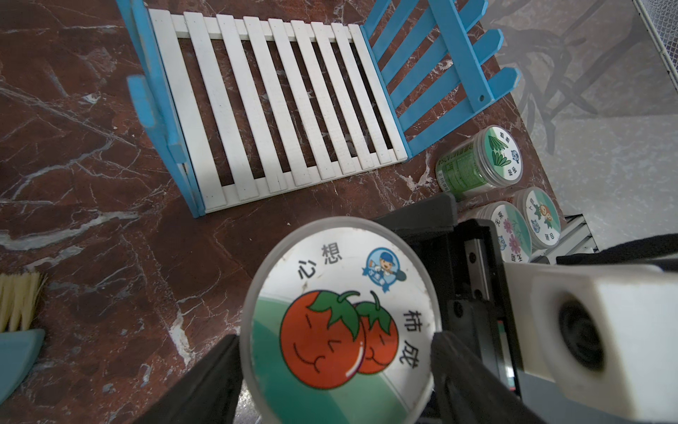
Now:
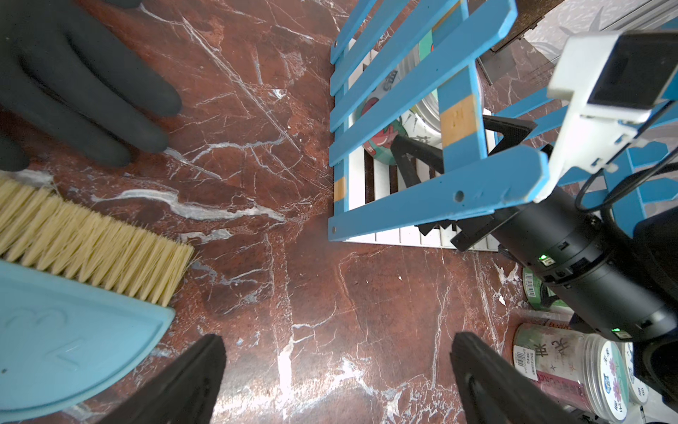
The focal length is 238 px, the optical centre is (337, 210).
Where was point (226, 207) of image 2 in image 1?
[67, 226]
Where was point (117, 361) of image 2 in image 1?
out of view
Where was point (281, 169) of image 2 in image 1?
[119, 171]
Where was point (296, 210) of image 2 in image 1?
[149, 202]
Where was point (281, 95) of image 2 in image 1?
[95, 100]
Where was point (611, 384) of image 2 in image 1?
[506, 242]
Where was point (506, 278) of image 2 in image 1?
[417, 183]
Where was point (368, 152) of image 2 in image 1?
[206, 117]
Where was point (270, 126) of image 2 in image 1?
[92, 134]
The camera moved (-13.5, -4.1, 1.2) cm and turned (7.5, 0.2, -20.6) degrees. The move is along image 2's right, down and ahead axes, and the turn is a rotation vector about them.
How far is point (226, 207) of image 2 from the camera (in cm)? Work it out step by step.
Match in image 1: (67, 226)
Lens distortion: small
Corrected for the turn = (67, 226) rotated by (-7.5, -0.2, 20.6) degrees = (74, 161)
Shift in x = 74 - 226 = -152 px
Pixels from centre = 74 - 337 = -263 px
Depth = (focal length * move right - pixels from centre * move ahead) / shift = (238 * (-13.5) - (-263) * 1.2) / (-152) = (-3213 - (-315.6)) / (-152) = -2897.4 / (-152) = 19.1 cm
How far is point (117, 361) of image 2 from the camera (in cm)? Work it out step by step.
Match in image 1: out of view, so can't triangulate
Depth by eye ~ 14.1 cm
